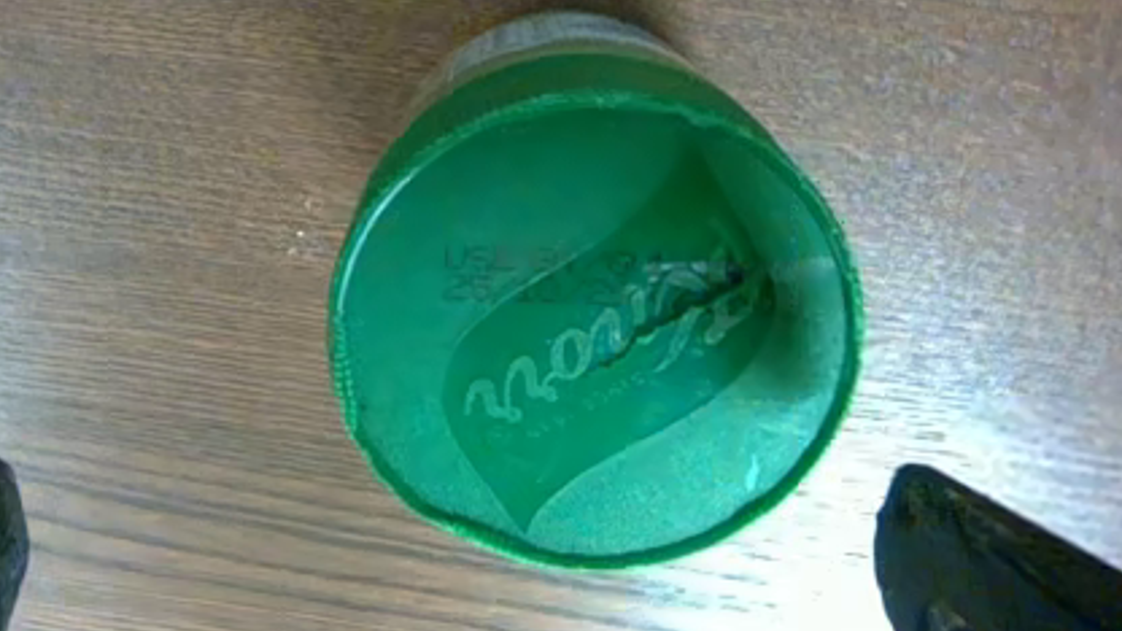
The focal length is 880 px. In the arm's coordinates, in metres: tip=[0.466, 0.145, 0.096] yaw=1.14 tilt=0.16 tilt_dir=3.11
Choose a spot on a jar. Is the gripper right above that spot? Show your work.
Jar: at (594, 333)
Going straight down, the gripper lands at: (454, 415)
Error right in the image ≈ 0.017 m
Error up in the image ≈ 0.011 m
Image right, in the arm's axes = (cos(yaw), sin(yaw)) = (cos(1.14), sin(1.14)) = (0.418, 0.909)
Image up, in the arm's axes = (-sin(yaw), cos(yaw)) = (-0.909, 0.418)
Move = error right · image right + error up · image up = 0.017 · (0.418, 0.909) + 0.011 · (-0.909, 0.418) = (-0.003, 0.020) m
Goal = tip + move = (0.466, 0.145) + (-0.003, 0.020) = (0.463, 0.165) m
Length of the move = √((-0.003)² + 0.020²) = 0.02022 m
Lined up (within 0.02 m)? 0.02022 ≥ 0.02, so no
